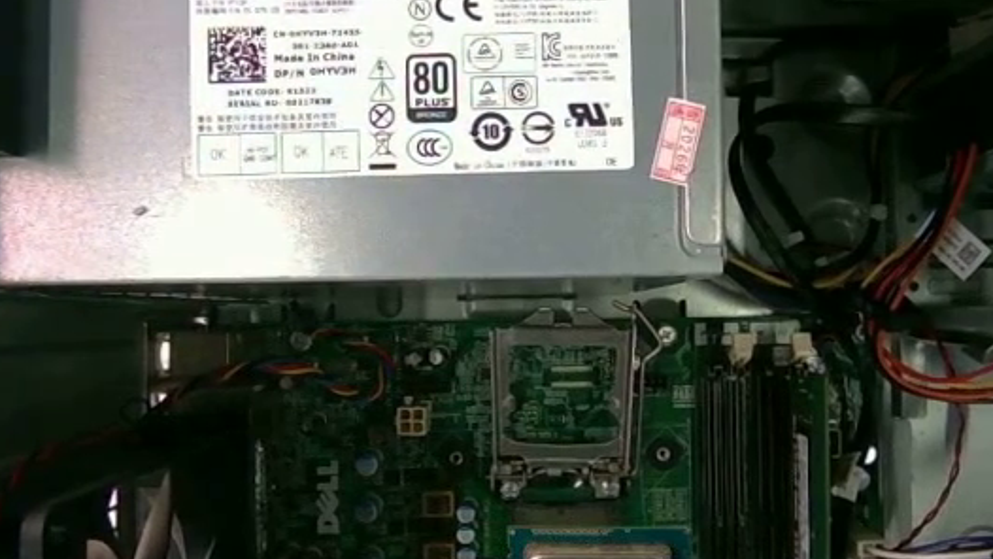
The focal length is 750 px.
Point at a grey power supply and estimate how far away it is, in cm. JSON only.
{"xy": [357, 61], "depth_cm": 13.1}
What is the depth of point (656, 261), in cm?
13.2
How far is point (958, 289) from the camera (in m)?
0.276
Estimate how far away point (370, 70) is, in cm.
13.1
